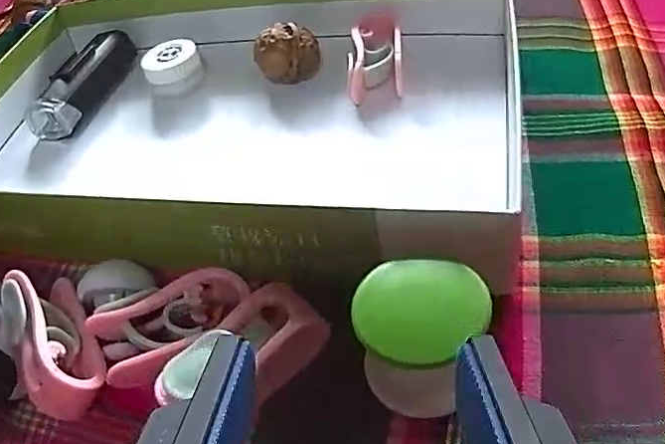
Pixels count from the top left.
(1) Left or right: which way does the pink clip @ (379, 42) travel to reach the green-sided box @ (256, 176) in this shot?
[A] right
[B] left
Solution: B
(2) Pick the walnut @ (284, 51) as your reference: is the green-topped mushroom toy to the left or to the right in the frame?
[A] left
[B] right
Solution: B
(3) Picture-wise, does getting the pink clip to the green-topped mushroom toy require moving it down or up?
[A] up
[B] down
Solution: B
(4) Which way does the green-sided box @ (256, 176) need to move relative to the camera to reach the green-topped mushroom toy, farther or closer?
[A] farther
[B] closer
Solution: B
(5) in terms of distance from the camera, is the green-topped mushroom toy farther or closer than the pink clip?
[A] farther
[B] closer
Solution: B
